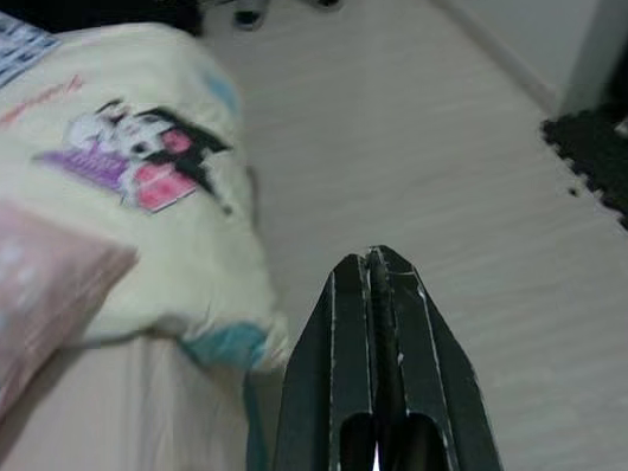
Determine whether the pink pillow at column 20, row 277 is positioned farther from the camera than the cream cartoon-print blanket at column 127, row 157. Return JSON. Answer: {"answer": false}
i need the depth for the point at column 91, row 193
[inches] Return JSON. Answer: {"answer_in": 20.1}
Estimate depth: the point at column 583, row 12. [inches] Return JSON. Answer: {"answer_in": 38.5}
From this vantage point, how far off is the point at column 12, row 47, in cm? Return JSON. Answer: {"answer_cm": 76.4}
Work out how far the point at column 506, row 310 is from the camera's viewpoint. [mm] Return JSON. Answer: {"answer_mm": 925}
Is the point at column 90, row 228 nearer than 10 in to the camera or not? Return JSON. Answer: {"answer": false}
